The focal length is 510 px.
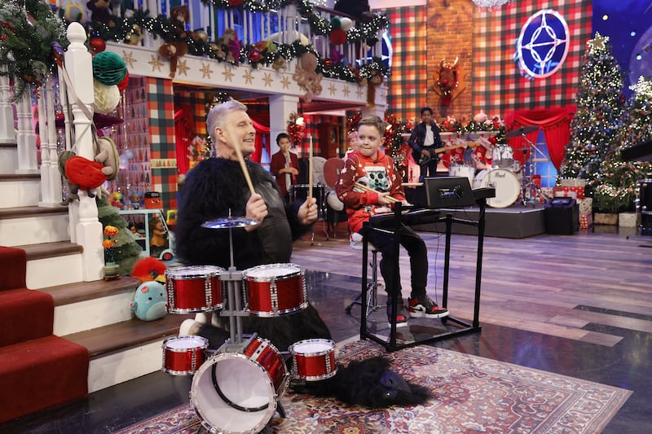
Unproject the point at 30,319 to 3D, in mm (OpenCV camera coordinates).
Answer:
(-1503, 523, 2615)

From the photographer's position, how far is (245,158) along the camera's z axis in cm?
257

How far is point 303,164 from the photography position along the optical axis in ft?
26.1

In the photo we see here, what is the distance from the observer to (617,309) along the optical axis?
12.4 feet

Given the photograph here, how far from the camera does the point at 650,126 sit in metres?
8.49

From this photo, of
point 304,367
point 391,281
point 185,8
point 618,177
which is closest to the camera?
point 304,367

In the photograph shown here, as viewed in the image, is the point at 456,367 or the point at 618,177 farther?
the point at 618,177

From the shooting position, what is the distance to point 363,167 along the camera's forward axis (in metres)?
3.41

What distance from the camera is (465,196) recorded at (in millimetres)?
2943

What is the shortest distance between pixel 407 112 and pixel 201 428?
11631mm

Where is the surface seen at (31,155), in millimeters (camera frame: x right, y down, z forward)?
(-2148, -446, 3748)

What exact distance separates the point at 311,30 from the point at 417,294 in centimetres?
665

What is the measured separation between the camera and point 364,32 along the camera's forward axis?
9703 mm

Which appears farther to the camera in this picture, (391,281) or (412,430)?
(391,281)

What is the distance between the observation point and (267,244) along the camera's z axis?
2424 millimetres

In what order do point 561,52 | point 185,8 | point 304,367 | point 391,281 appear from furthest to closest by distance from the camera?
1. point 561,52
2. point 185,8
3. point 391,281
4. point 304,367

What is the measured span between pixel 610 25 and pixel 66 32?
10.5 m

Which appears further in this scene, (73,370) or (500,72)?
(500,72)

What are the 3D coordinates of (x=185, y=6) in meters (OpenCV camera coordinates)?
(-1.84, -2.77, 6.73)

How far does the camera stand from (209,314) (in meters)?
2.63

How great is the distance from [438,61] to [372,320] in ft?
33.2

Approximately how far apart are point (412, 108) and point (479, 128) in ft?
6.93

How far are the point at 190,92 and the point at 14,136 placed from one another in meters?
6.86
